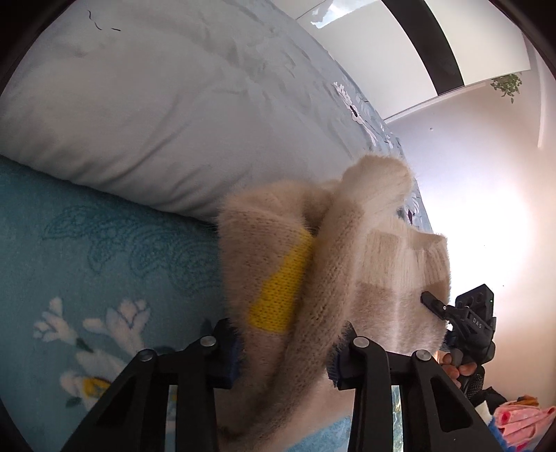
Taking depth into account, what's the distance between the spot at pixel (271, 354) and the spot at pixel (230, 257)? Answer: 2.0 inches.
camera to the spot at pixel (319, 304) distance pls Answer: 3.5 inches.
Depth estimate for the spot at pixel (271, 354), please. Answer: 3.5 inches.
Depth of the spot at pixel (276, 344) from the viewer? Answer: 3.5 inches.
How far is the spot at pixel (230, 257) from me, looking through this camera? Answer: 3.9 inches.
